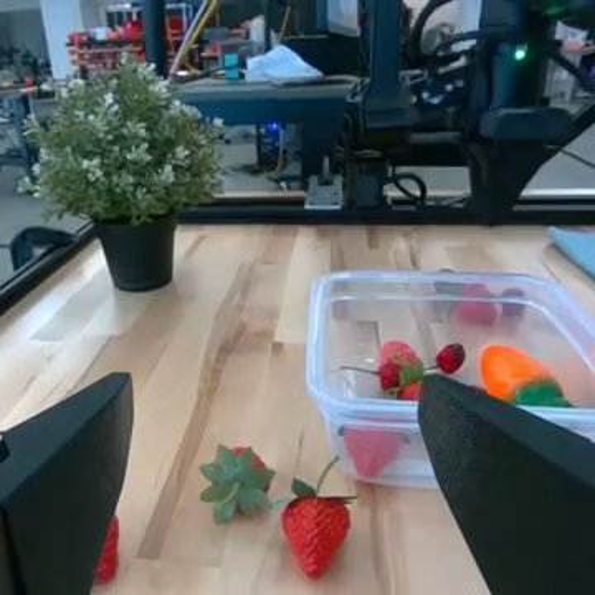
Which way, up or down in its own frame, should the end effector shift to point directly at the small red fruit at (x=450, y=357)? down
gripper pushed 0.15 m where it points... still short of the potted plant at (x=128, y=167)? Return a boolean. true
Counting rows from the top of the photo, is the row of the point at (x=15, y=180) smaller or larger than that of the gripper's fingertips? smaller
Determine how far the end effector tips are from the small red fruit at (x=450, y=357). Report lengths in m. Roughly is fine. 0.29 m
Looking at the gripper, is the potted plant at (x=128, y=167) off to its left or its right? left
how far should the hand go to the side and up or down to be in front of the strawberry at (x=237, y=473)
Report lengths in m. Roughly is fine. 0.01 m left, 0.13 m down
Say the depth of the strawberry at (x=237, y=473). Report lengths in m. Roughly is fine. 0.29 m
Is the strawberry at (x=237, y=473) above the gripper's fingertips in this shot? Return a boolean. false
